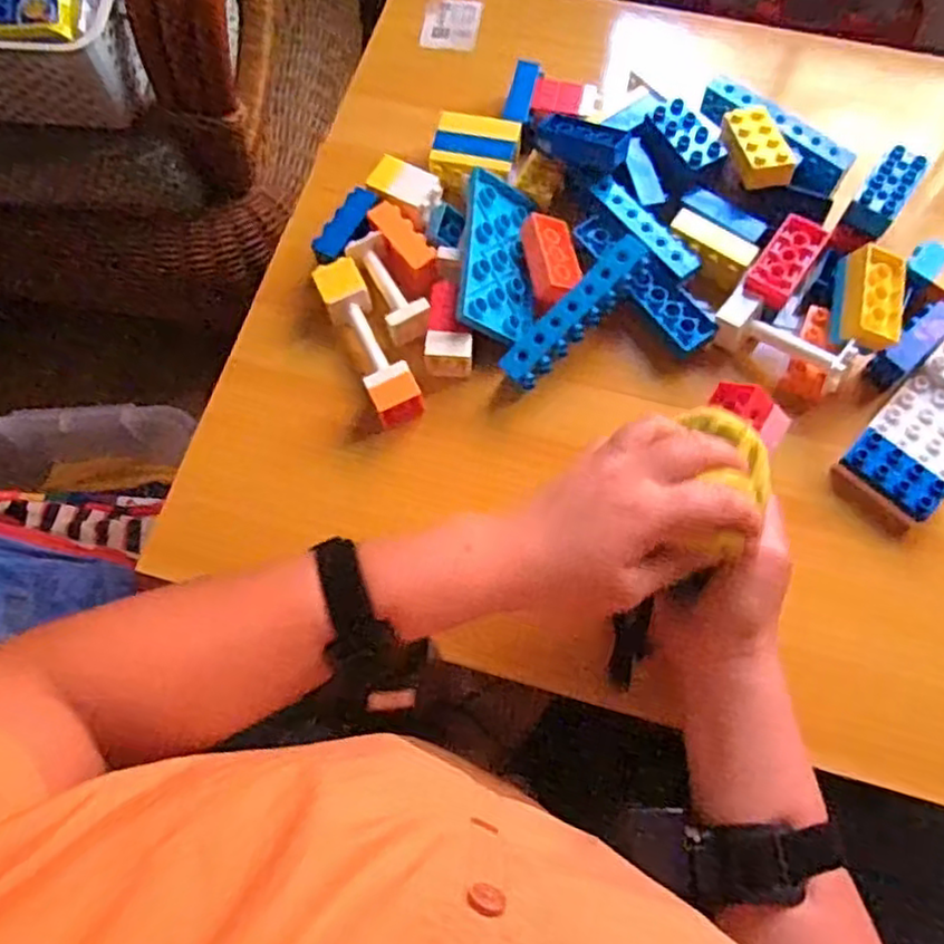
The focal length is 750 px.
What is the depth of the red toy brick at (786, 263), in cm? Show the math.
Opposite edges: (814, 222), (759, 301)
True size ≈ 6.8 cm
Size in pixels = √((814 - 759)² + (301 - 222)²) = 96 px
Distance from the camera = focal length × true size / size in pixels = 750 × 6.8 / 96 = 53.1 cm
